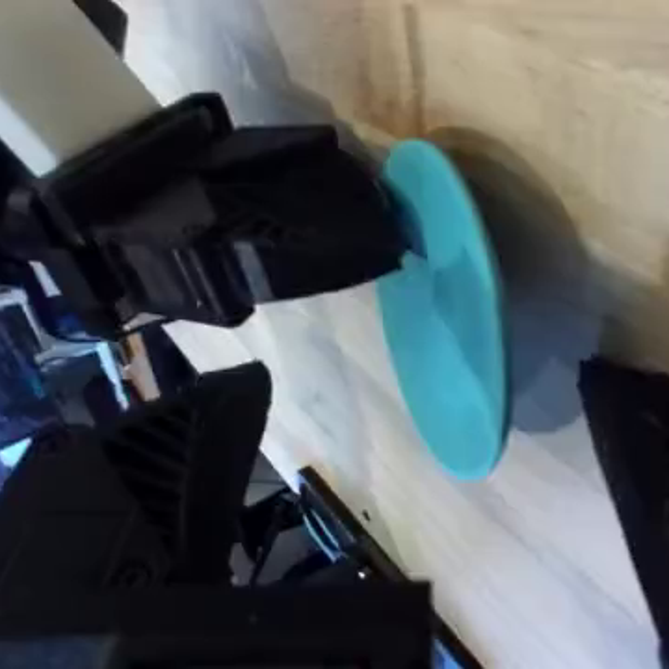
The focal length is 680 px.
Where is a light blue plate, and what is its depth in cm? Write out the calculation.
Location: (443, 294)
Edge pixels: (424, 141), (458, 476)
Apparent size = sqrt((458 - 424)**2 + (476 - 141)**2) = 337 px
Actual size ~ 11.0 cm
Depth = focal length * actual size / apparent size = 680 * 11.0 / 337 = 22.2 cm
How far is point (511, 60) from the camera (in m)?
0.186
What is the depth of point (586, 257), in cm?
19.3
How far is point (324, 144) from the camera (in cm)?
26.0
